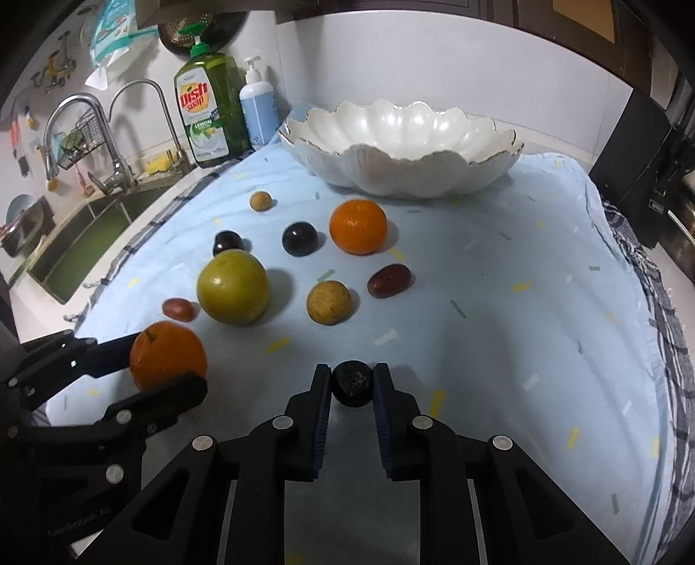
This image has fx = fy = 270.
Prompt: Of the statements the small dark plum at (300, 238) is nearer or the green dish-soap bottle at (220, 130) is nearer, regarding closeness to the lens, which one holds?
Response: the small dark plum is nearer

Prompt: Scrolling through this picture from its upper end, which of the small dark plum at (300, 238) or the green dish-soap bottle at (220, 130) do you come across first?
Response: the green dish-soap bottle

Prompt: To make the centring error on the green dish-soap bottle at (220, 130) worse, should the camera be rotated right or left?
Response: right

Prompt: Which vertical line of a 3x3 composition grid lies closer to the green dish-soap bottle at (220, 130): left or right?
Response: left

